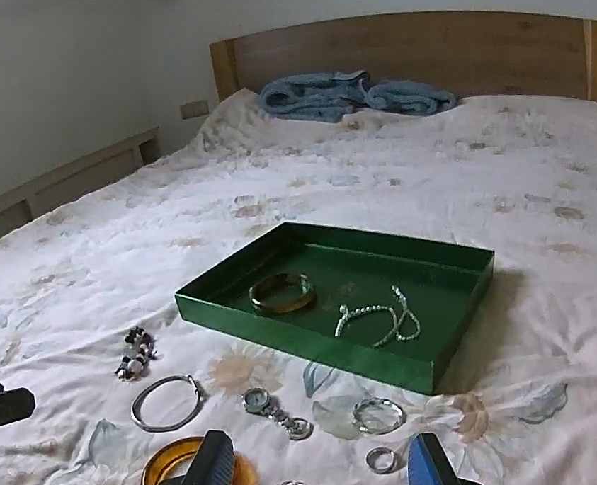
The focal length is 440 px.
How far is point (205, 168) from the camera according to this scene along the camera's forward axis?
4.320ft

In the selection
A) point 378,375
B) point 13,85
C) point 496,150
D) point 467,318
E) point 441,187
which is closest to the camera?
point 378,375

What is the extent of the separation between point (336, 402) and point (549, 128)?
1.328 meters

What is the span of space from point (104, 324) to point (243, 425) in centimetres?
27.4

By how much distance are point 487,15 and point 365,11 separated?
0.536 metres

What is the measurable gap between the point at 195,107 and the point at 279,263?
189.8 cm

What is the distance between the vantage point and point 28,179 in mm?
1545

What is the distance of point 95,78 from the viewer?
73.95 inches

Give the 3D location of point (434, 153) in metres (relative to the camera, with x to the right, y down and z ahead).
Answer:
(0.347, -0.242, 1.092)

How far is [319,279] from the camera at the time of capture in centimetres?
52.3

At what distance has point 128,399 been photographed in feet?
1.212

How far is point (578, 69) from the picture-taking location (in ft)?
4.968

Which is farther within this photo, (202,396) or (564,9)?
(564,9)

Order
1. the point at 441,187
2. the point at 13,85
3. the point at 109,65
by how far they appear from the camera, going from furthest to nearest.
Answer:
1. the point at 109,65
2. the point at 13,85
3. the point at 441,187

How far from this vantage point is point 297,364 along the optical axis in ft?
1.247

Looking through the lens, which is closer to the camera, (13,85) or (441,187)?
(441,187)

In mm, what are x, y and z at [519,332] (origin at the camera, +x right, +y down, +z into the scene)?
(205, 77, 364)

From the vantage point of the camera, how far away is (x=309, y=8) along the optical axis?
6.103ft

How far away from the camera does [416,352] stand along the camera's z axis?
368mm

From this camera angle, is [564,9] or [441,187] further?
[564,9]

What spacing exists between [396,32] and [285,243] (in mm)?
1523

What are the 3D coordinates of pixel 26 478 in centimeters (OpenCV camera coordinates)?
(-24.6, 19.2, 28.9)

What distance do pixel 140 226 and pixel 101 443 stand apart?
0.595 metres
